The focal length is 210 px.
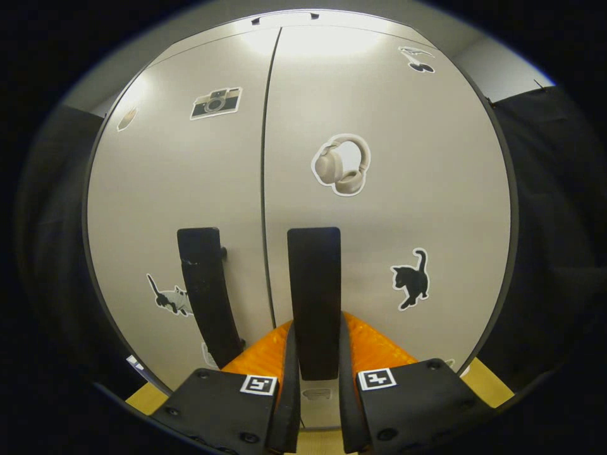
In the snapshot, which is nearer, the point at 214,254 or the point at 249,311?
the point at 214,254

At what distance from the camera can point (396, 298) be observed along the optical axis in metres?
0.155

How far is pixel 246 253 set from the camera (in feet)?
0.523

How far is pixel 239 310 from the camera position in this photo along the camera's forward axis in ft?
0.528

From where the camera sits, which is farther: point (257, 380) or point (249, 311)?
point (249, 311)

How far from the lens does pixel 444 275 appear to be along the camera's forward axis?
0.151 metres

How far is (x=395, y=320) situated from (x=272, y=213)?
15.7 cm

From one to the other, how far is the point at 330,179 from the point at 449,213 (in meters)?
0.113

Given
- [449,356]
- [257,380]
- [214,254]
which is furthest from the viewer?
[449,356]

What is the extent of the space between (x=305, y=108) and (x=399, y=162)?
9.7 cm

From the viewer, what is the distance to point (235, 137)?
0.155m

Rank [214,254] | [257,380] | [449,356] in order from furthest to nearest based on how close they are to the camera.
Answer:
[449,356] > [214,254] > [257,380]

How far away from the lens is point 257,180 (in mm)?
156

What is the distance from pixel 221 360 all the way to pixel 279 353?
72 mm

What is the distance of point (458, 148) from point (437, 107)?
5.6 centimetres

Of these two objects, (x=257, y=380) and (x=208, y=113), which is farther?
(x=208, y=113)

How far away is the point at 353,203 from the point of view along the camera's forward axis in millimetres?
151

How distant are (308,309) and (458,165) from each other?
0.633 feet

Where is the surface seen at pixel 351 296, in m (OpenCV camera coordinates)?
(0.040, 0.065, 0.157)

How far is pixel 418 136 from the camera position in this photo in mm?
143

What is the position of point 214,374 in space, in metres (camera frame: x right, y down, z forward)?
(-0.042, 0.076, 0.063)

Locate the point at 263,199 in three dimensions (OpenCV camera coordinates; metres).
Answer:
(-0.032, -0.025, 0.156)

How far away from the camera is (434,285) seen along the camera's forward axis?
152 mm
